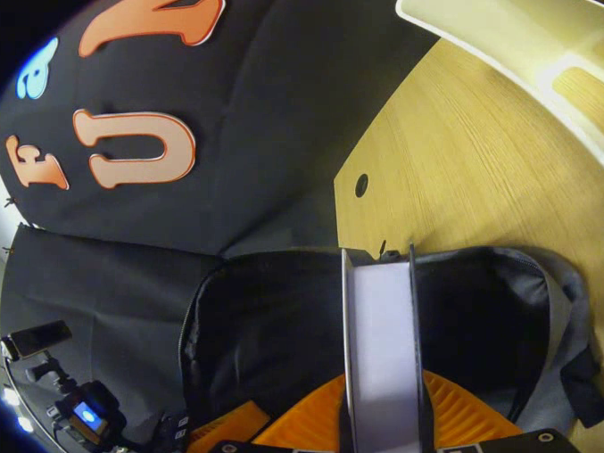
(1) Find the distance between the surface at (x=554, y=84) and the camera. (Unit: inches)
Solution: 6.7in.
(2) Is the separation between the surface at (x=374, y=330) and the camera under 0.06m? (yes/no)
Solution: No.
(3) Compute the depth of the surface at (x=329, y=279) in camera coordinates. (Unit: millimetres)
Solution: 220mm.
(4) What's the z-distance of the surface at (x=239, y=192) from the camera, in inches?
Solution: 31.0in.
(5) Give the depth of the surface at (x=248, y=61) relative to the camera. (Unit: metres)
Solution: 0.442m.
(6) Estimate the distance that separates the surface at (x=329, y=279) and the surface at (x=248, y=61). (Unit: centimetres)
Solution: 46.9cm.
